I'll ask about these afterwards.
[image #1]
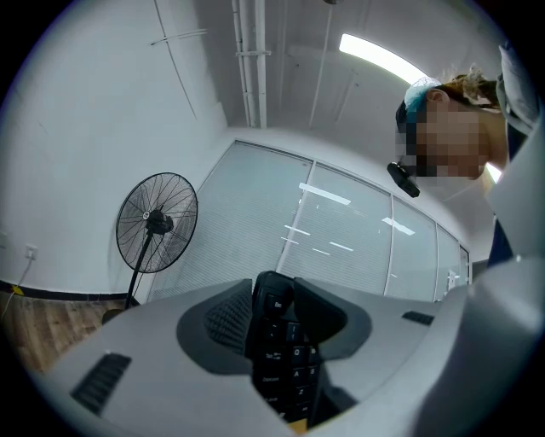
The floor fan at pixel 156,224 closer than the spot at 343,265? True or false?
true

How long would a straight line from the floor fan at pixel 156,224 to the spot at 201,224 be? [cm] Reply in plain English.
Measured point to point, the floor fan at pixel 156,224 and the spot at 201,224 are 42.5 cm apart.

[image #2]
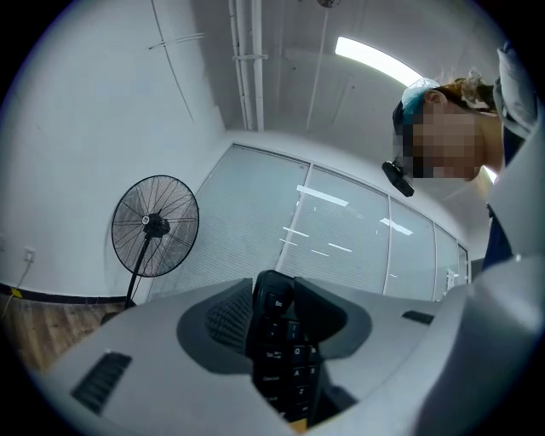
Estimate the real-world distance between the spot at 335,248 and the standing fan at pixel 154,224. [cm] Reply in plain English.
Between the spot at 335,248 and the standing fan at pixel 154,224, the distance is 147.8 cm.

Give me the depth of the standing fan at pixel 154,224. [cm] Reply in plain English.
The distance from the camera to the standing fan at pixel 154,224 is 73.7 cm.

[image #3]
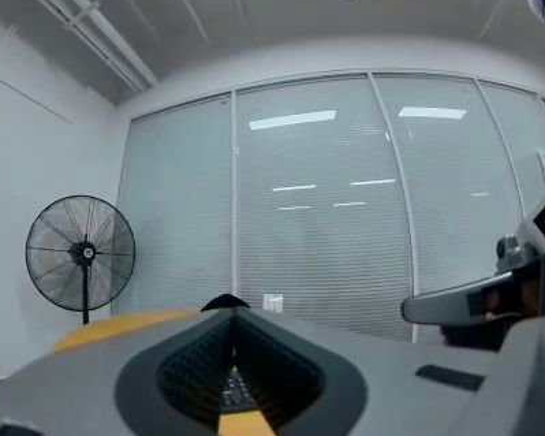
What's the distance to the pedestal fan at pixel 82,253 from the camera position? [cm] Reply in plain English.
The range from the camera to the pedestal fan at pixel 82,253 is 96.6 cm.

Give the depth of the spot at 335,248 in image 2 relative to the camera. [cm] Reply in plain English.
From where the picture was taken, the spot at 335,248 in image 2 is about 108.2 cm away.

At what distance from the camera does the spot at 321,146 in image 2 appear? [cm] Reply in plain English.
The distance from the camera to the spot at 321,146 in image 2 is 154.5 cm.

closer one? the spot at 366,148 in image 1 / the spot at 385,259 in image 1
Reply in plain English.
Between the spot at 366,148 in image 1 and the spot at 385,259 in image 1, the one that comes first in depth is the spot at 385,259 in image 1.

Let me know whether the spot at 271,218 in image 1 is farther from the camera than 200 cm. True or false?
false

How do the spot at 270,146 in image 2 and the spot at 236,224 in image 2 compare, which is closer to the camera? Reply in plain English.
Weighing the spot at 270,146 in image 2 against the spot at 236,224 in image 2 for camera distance, the nearer is the spot at 236,224 in image 2.

